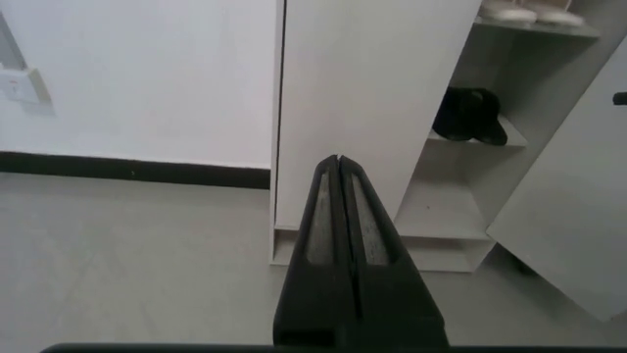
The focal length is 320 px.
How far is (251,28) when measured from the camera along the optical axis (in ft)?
2.03

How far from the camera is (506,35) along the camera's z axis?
643mm

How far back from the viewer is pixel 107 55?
0.64m

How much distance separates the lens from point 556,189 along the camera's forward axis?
53.3 centimetres

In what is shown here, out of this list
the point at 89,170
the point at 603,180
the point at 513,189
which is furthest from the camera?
the point at 89,170

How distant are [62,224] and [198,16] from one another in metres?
0.56

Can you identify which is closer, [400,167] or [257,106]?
[400,167]

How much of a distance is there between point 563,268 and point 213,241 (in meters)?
0.69

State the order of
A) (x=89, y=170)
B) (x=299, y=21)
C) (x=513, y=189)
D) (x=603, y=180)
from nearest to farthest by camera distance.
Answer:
1. (x=299, y=21)
2. (x=603, y=180)
3. (x=513, y=189)
4. (x=89, y=170)

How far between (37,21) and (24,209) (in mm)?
422

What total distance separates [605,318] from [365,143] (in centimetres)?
50.8

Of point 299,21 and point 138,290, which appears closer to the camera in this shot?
point 299,21

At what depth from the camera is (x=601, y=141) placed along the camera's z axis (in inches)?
18.36

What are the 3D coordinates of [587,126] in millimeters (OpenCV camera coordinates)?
(410, -81, 473)

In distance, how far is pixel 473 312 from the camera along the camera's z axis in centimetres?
68.4

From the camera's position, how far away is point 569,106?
0.51 metres

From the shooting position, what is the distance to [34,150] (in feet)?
2.52

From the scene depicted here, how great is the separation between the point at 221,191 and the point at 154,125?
8.76 inches

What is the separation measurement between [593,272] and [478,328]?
0.24 metres

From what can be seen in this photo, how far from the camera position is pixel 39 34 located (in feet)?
2.02

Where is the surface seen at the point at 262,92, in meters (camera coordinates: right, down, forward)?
(-0.111, -0.192, 0.699)

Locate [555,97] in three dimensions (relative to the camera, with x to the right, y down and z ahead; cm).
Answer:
(41.1, -14.0, 53.5)

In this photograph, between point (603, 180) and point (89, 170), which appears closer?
point (603, 180)
